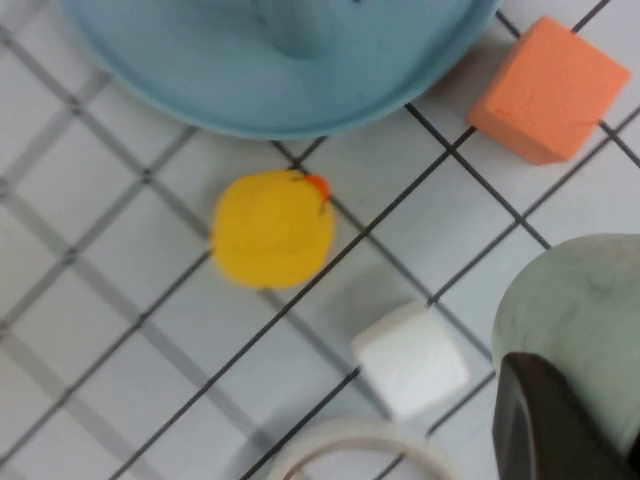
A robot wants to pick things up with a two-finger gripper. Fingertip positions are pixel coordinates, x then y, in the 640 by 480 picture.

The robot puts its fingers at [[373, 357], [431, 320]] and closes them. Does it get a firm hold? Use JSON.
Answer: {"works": false, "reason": "too_narrow"}

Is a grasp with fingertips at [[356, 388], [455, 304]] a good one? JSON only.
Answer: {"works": true}

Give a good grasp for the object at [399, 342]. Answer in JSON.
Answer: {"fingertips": [[350, 383], [467, 314]]}

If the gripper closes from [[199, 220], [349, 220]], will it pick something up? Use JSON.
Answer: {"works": true}

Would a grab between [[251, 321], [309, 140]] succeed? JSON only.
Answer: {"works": false, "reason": "blocked"}

